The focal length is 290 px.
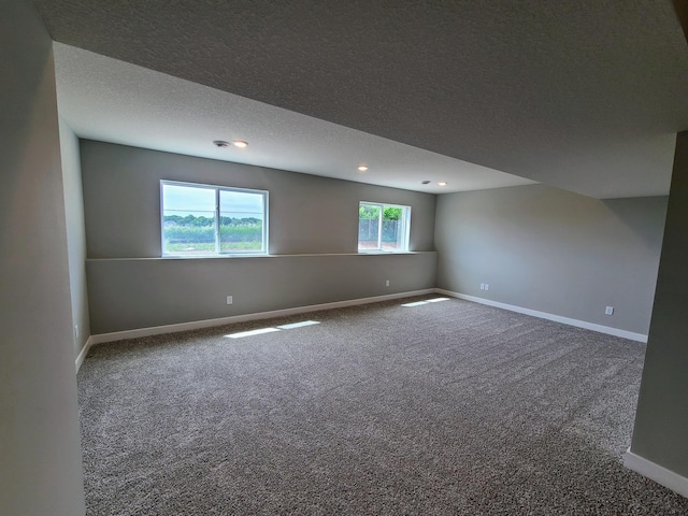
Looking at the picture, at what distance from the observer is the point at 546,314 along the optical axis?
505cm

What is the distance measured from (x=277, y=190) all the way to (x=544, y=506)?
4.40m

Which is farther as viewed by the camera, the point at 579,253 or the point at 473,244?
the point at 473,244

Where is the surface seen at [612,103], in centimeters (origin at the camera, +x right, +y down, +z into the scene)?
(120, -69, 132)

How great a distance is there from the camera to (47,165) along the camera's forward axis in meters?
0.97

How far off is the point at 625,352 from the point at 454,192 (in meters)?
3.93

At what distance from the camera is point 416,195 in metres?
6.45

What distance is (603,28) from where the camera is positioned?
0.84 metres

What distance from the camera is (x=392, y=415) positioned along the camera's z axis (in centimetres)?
225

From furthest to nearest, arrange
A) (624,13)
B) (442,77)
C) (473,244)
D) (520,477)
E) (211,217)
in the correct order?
(473,244), (211,217), (520,477), (442,77), (624,13)

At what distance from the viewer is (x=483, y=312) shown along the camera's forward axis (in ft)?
17.4

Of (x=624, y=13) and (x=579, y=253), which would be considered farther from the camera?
(x=579, y=253)

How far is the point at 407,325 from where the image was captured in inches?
175

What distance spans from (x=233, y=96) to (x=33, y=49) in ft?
4.47

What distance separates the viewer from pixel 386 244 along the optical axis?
6.40m

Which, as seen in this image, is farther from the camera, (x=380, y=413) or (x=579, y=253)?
(x=579, y=253)

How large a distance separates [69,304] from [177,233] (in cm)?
311

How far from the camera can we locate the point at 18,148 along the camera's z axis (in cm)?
78

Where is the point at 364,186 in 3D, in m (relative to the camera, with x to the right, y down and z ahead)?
(0.40, -1.37, 5.64)

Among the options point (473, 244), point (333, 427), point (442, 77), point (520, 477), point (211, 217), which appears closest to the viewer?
point (442, 77)

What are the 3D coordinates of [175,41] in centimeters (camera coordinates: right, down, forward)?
(-57, -74, 100)

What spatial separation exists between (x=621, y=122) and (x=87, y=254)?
484cm

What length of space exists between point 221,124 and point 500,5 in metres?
2.45
